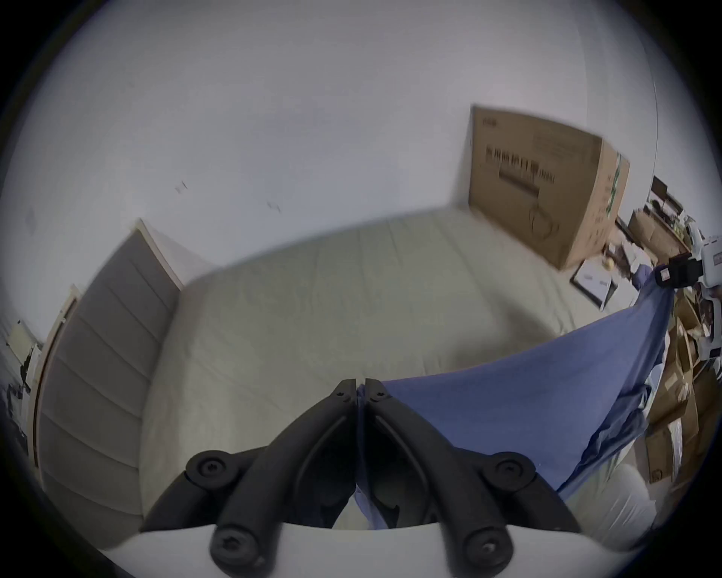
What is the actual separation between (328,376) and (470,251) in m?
0.603

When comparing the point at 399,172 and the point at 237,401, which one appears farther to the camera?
the point at 399,172

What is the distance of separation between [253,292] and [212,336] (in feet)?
0.667

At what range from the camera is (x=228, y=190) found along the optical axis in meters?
0.652

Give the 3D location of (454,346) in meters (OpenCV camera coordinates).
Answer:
(0.207, 0.127, 0.438)

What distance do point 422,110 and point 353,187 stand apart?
0.442 m

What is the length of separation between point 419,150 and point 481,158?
11.86 inches

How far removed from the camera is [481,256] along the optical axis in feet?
2.128

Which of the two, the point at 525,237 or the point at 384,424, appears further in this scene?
the point at 525,237

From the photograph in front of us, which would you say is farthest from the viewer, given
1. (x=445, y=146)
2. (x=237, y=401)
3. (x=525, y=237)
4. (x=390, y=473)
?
(x=445, y=146)

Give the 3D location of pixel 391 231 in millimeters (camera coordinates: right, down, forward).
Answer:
(121, -234, 825)

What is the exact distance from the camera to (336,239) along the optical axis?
2.737 feet

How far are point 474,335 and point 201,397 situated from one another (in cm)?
70.3

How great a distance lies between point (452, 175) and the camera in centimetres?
86.1

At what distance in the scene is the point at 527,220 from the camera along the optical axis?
24.88 inches

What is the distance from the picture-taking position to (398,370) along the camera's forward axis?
423 mm

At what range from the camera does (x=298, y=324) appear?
548 millimetres

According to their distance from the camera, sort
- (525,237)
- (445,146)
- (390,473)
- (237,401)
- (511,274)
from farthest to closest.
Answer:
(445,146), (525,237), (511,274), (237,401), (390,473)

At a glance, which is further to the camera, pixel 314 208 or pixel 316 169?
pixel 314 208

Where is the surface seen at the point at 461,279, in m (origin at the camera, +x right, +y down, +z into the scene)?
(0.296, -0.031, 0.584)

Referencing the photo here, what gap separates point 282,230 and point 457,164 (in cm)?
85.5

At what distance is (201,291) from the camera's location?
2.435 ft

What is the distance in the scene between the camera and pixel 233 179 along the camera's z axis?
2.073 ft
